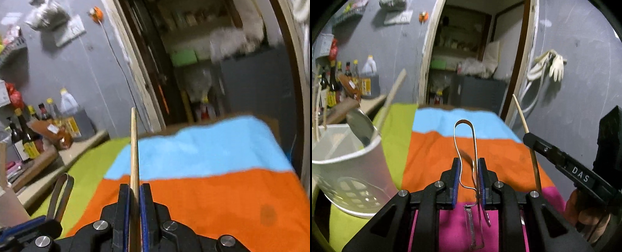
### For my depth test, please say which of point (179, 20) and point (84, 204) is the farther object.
point (179, 20)

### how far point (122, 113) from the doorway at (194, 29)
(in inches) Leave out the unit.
57.3

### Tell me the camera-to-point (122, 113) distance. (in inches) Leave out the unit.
31.8

